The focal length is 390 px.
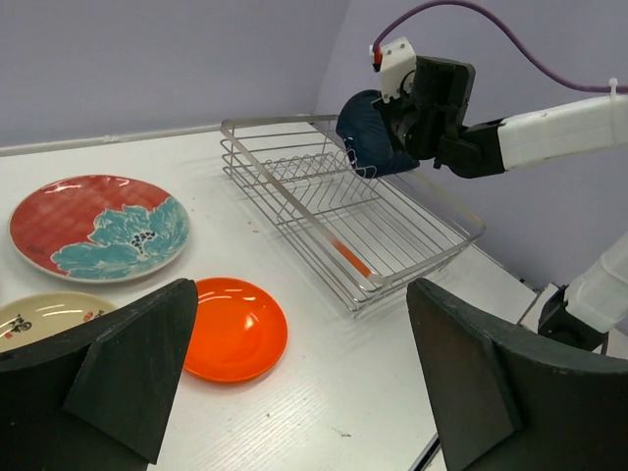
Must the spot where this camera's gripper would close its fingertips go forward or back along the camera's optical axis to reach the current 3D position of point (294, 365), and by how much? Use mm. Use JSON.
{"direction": "forward", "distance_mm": 321}

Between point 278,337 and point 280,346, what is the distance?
0.59 inches

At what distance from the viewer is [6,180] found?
0.552m

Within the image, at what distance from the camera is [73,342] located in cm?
8.4

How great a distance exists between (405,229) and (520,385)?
2.403 feet

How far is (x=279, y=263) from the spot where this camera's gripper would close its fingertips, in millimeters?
450

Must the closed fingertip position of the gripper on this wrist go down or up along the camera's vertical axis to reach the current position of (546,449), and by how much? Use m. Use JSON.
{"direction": "down", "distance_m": 0.019}

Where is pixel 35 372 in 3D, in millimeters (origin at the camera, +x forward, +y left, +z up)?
(66, 49, -23)

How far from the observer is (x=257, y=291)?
521 millimetres

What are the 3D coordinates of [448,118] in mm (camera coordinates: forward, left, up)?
(474, -164, 152)

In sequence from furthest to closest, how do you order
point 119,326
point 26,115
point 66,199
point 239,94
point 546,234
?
point 239,94 > point 546,234 > point 26,115 > point 66,199 > point 119,326

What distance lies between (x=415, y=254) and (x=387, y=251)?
0.206 feet

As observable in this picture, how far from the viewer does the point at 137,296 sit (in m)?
0.473

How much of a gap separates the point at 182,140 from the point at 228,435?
0.587m

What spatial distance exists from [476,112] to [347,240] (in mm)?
394

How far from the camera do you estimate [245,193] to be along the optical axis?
2.310ft

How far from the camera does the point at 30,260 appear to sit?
1.423 feet

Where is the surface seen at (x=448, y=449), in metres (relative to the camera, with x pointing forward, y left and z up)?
(0.107, -0.037, -0.059)

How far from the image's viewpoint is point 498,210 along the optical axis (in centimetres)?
81.4

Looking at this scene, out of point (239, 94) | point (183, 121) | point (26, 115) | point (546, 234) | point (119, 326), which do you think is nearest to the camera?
point (119, 326)

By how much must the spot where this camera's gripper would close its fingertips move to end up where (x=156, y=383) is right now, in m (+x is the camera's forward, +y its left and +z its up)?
(-0.036, 0.042, -0.026)

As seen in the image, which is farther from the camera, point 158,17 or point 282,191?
point 158,17

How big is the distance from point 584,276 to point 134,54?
2.561ft

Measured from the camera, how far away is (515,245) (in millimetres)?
812

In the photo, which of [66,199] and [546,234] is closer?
[66,199]

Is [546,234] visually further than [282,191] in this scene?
Yes

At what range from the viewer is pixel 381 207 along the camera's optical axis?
820 mm
